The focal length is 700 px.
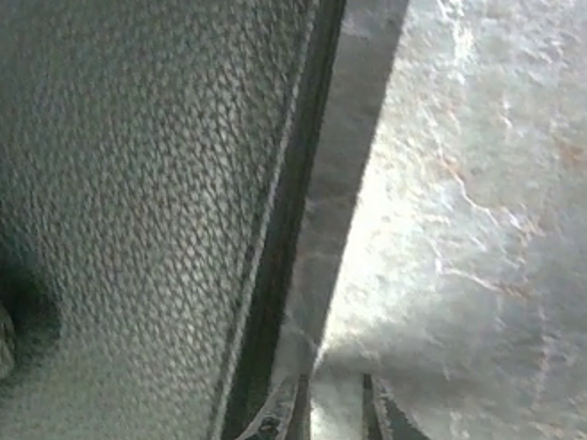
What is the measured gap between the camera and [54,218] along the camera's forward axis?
14.9 cm

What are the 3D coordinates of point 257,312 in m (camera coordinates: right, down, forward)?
(-0.007, 0.019, 0.142)

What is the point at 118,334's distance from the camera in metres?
0.146

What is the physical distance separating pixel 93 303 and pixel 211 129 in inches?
1.77

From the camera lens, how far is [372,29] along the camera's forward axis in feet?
0.475

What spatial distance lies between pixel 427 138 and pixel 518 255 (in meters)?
0.030

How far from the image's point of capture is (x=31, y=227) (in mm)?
151

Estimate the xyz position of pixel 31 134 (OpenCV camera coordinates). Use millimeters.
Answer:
(-54, -17, 150)

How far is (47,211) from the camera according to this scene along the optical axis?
0.150 m

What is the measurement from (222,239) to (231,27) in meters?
0.039

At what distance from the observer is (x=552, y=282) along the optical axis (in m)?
0.135

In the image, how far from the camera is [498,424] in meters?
0.140

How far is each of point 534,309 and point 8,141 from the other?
11.4 cm

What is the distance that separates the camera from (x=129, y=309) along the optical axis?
0.145 metres

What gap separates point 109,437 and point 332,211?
6.8 centimetres

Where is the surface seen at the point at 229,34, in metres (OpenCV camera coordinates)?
(-0.012, -0.034, 0.133)

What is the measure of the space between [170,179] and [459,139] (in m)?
0.057

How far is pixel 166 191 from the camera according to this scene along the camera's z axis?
0.139 m
